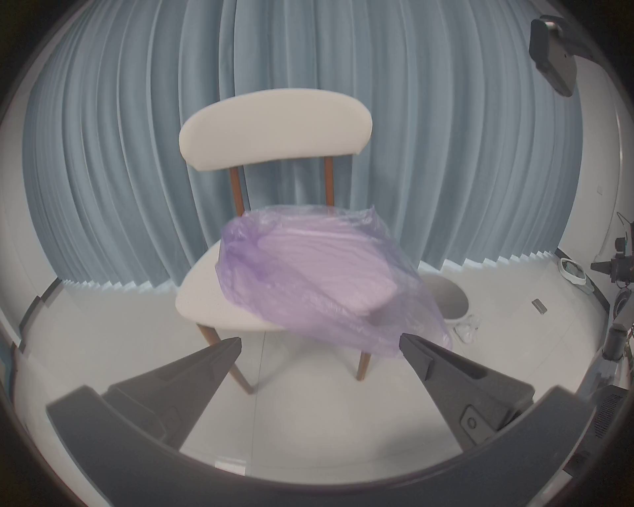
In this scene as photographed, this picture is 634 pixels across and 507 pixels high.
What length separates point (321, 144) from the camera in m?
0.387

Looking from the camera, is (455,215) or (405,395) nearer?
(405,395)

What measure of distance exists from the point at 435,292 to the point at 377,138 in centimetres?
62.7

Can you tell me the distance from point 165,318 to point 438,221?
147.6 centimetres

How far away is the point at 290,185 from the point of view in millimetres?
589

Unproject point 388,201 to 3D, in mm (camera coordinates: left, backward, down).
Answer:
(-294, -648, -214)

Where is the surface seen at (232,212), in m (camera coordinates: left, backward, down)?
(0.365, -0.681, -0.181)

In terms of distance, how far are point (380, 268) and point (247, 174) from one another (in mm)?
509

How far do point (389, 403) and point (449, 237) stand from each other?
2.641 feet

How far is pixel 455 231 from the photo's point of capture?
71.9cm

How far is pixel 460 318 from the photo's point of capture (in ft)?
1.284

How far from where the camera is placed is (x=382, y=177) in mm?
608

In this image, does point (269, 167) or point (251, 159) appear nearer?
point (251, 159)

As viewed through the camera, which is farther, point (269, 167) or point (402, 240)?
point (402, 240)

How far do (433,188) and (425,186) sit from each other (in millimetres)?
35

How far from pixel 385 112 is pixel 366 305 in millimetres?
640

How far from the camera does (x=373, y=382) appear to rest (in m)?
0.470

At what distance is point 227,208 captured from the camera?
0.660 m

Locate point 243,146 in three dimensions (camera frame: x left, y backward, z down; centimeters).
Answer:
(17.9, -35.4, -26.3)

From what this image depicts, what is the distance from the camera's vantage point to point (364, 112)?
328 millimetres

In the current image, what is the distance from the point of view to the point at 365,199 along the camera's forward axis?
682 millimetres

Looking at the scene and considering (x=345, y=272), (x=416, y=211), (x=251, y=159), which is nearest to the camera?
(x=345, y=272)

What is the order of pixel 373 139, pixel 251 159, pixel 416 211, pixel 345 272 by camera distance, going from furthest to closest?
pixel 416 211, pixel 373 139, pixel 251 159, pixel 345 272
